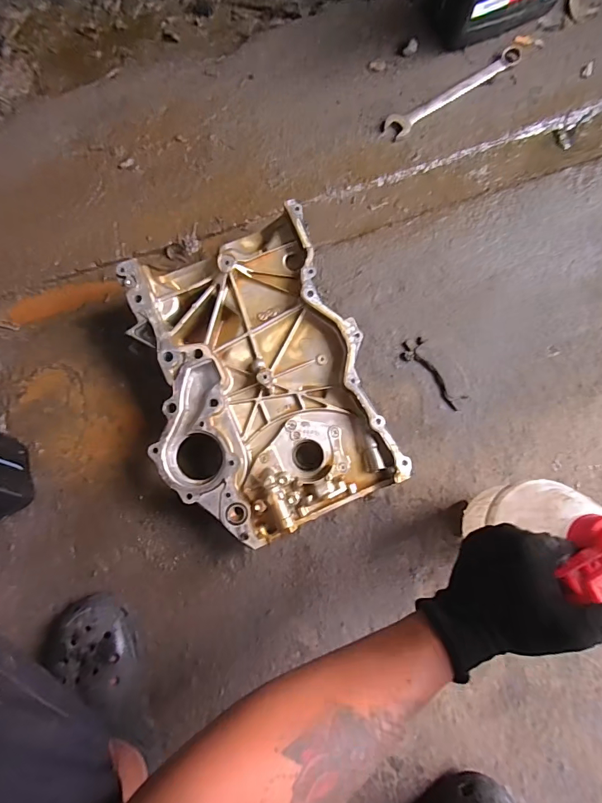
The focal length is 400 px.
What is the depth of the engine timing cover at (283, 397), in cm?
54.2
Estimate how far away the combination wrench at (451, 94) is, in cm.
65.1
